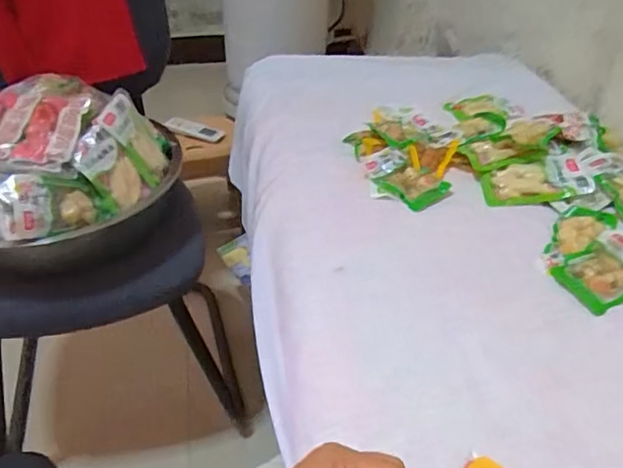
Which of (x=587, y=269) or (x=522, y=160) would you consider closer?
(x=587, y=269)

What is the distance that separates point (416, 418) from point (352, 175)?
1.274 ft

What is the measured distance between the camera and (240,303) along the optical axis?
135.0cm

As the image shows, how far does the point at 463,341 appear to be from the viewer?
0.560 m

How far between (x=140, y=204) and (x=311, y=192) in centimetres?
23.3

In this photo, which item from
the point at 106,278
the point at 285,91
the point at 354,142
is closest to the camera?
the point at 106,278

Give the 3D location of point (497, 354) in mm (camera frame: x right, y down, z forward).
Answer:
(185, 121, 550)

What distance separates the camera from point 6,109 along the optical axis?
714 mm

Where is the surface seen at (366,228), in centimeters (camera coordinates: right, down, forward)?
(6.9, -0.7, 69.9)

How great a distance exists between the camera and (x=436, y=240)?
67.6cm

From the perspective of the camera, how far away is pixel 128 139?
2.469 ft

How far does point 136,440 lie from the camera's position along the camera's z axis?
1139 mm

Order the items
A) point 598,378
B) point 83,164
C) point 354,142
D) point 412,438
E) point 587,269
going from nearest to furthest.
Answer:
point 412,438 → point 598,378 → point 587,269 → point 83,164 → point 354,142

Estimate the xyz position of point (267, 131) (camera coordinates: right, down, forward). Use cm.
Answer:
(-7.7, -17.3, 93.0)

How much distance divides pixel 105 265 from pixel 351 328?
0.400 m

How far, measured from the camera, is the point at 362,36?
2147mm

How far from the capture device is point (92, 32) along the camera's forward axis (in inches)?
34.06

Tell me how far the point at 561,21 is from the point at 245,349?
1.004 m

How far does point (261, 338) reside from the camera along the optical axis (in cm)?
56.8

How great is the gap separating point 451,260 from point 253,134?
47.8 centimetres

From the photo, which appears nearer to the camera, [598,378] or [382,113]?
[598,378]

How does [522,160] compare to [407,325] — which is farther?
[522,160]

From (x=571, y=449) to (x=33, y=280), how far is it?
67.6 centimetres
